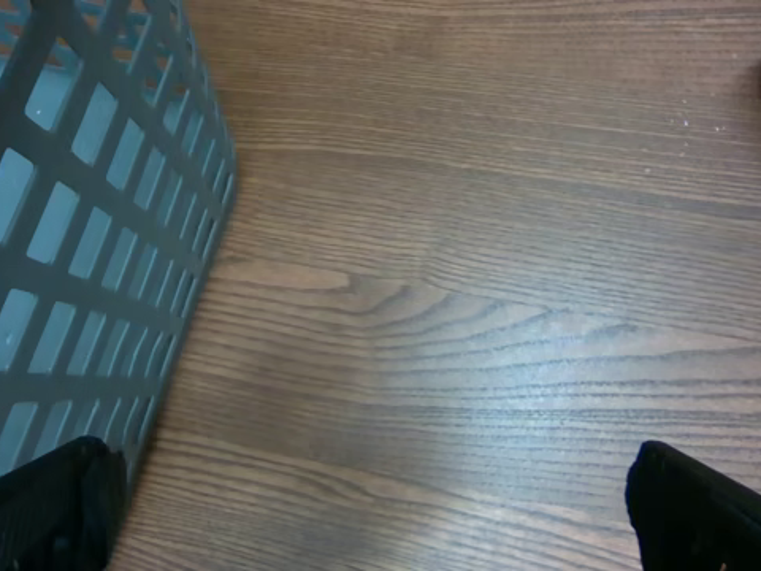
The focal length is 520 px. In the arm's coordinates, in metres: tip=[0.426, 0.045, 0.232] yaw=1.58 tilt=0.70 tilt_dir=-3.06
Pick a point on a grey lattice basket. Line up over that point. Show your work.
Grey lattice basket: pixel (45, 157)
Spot straight below the gripper: (382, 431)
Gap right in the picture ≈ -0.103 m
Gap up in the picture ≈ 0.088 m
Picture right, in the arm's axes = (cos(yaw), sin(yaw)) = (cos(1.58), sin(1.58)) = (-0.009, 1.000)
Picture up, in the arm's axes = (-sin(yaw), cos(yaw)) = (-1.000, -0.009)
Move = gap right * picture right + gap up * picture up = -0.103 * (-0.009, 1.000) + 0.088 * (-1.000, -0.009) = (-0.087, -0.104) m
Goal = tip + move = (0.426, 0.045) + (-0.087, -0.104) = (0.339, -0.059) m
Distance to move = sqrt((-0.087)^2 + (-0.104)^2) = 0.136 m
Lined up before moving (within 0.02 m)? 0.136 >= 0.02, so no
